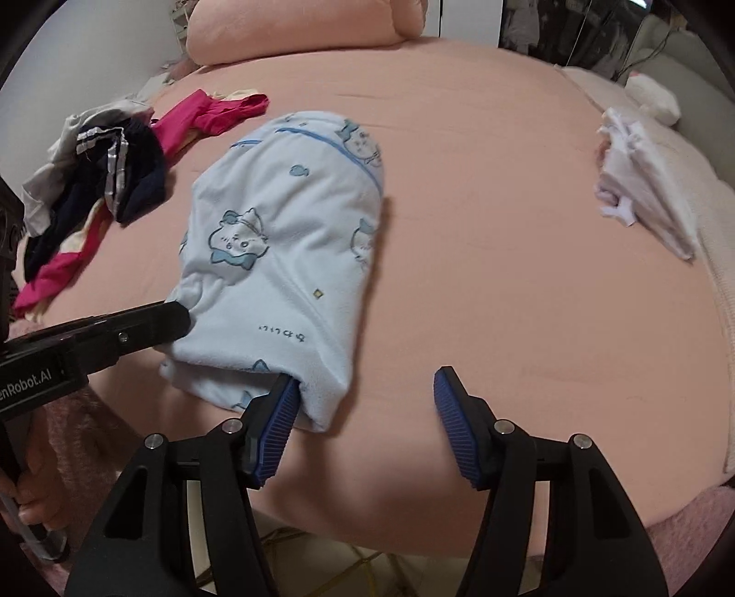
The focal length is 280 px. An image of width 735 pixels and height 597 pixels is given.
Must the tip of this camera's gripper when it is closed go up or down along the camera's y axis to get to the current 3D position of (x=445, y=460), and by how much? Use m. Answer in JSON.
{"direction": "down", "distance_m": 0.021}

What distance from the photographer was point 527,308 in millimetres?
115

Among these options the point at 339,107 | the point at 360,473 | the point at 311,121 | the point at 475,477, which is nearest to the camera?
the point at 475,477

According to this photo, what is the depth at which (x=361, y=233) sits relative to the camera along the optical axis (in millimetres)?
114

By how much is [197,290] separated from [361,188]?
8.2 cm

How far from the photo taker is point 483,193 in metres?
0.15

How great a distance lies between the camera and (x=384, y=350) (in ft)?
0.35

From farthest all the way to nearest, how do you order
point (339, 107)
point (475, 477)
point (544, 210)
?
point (339, 107)
point (544, 210)
point (475, 477)

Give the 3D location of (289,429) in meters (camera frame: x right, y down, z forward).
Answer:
(-0.025, 0.042, 0.083)

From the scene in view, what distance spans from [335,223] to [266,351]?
0.181ft

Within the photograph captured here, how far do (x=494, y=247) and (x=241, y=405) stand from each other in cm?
13.7

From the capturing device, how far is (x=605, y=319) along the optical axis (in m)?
0.11

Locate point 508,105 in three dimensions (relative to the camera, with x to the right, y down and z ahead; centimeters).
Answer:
(16.0, -22.0, 22.9)

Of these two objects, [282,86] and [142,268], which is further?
[282,86]

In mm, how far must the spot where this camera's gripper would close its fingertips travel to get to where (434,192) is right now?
108

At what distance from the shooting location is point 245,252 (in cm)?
10.4

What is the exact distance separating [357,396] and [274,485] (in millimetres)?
47

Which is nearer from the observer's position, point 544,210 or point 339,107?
point 544,210

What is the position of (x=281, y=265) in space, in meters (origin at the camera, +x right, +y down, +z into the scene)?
(-0.032, -0.014, 0.105)

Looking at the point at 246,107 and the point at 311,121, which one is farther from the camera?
the point at 246,107

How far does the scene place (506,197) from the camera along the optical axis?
15.0 centimetres

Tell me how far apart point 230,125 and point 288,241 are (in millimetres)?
201

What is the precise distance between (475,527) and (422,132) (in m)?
0.24

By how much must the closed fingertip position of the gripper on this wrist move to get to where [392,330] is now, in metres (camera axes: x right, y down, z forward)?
(0.010, -0.025, -0.017)

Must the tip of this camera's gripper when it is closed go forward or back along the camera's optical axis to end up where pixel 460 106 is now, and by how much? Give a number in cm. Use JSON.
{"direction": "forward", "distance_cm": 8.6}

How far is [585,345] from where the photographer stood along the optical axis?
0.10 meters

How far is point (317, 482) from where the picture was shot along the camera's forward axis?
85 mm
